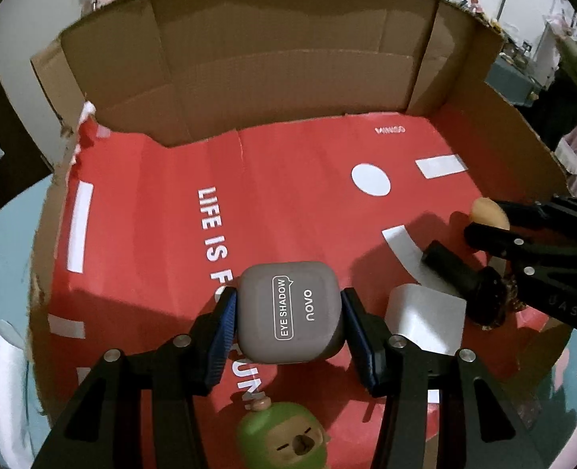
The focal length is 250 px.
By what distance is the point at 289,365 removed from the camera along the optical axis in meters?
0.115

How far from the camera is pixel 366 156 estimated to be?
0.185 metres

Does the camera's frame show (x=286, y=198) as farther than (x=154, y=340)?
Yes

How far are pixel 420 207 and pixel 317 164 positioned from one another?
8.5 centimetres

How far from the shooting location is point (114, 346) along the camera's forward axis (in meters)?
0.092

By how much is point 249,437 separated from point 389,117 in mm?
268

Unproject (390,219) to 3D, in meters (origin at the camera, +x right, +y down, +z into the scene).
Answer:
(0.069, -0.010, 0.158)

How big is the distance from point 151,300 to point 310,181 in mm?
128

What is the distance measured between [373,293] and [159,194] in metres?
0.153

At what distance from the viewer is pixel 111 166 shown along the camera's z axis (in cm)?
13.2

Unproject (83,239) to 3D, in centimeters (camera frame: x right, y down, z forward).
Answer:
(-11.6, 0.3, 10.4)

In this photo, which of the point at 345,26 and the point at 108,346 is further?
the point at 345,26

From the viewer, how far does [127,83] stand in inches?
4.63

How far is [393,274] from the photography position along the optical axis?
139 mm

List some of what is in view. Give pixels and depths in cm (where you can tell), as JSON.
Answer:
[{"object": "grey eye-shadow case", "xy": [288, 313], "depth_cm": 10.1}, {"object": "green figurine", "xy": [282, 451]}]

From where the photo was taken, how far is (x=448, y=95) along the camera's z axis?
0.200 m

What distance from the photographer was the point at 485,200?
0.464ft

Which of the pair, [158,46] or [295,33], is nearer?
[158,46]
